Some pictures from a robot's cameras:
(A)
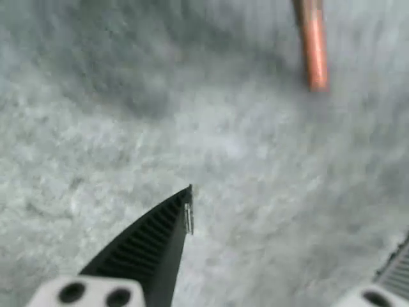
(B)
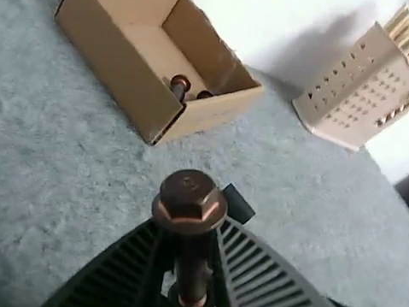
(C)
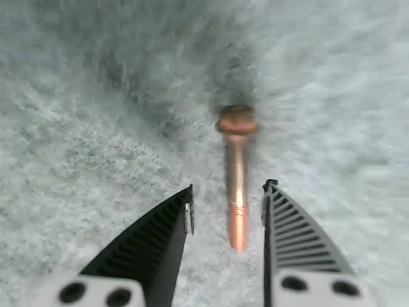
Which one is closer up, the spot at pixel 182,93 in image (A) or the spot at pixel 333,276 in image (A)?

spot at pixel 182,93 in image (A)

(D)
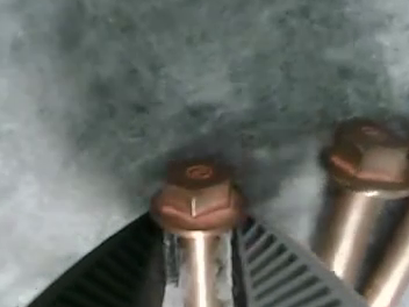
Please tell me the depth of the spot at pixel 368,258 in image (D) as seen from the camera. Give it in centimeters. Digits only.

12.3

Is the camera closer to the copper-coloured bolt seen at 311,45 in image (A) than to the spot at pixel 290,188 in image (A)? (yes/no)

yes

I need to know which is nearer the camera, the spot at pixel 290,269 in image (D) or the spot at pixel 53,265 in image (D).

spot at pixel 290,269 in image (D)

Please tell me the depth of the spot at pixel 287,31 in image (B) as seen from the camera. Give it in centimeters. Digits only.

54.7

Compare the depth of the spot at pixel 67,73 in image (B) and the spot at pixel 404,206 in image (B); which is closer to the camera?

spot at pixel 67,73 in image (B)

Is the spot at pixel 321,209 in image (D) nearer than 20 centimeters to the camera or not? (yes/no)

yes

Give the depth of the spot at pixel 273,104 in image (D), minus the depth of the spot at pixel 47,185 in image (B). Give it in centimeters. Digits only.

-13.1

